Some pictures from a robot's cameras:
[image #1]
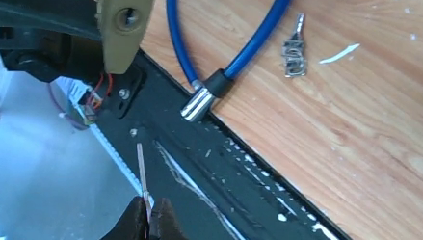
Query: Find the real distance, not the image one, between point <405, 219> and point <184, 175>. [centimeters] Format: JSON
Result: {"estimate_cm": 21.8}
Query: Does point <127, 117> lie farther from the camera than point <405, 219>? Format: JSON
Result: {"estimate": true}
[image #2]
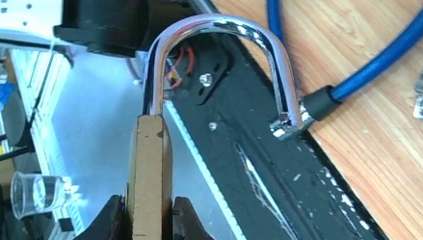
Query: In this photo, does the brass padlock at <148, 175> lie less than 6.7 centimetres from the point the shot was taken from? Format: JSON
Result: {"estimate": false}
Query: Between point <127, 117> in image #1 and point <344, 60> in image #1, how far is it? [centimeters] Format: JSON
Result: {"estimate_cm": 27.4}
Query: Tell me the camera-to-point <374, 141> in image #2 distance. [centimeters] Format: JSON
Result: {"estimate_cm": 32.4}
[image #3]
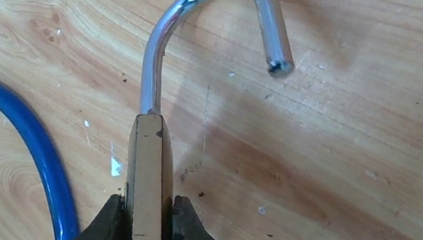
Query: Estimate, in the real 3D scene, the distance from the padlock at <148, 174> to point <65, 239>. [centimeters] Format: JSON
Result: {"estimate_cm": 12.6}
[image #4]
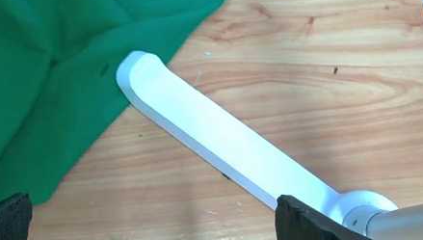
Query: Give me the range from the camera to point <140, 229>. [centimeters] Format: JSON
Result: {"estimate_cm": 25.6}
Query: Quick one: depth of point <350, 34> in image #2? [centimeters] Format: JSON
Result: {"estimate_cm": 34.3}
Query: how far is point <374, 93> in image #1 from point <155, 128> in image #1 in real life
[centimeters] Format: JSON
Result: {"estimate_cm": 24.5}
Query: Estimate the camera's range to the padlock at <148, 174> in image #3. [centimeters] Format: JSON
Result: {"estimate_cm": 12.3}
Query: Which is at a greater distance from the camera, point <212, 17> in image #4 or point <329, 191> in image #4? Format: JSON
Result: {"estimate": "point <212, 17> in image #4"}
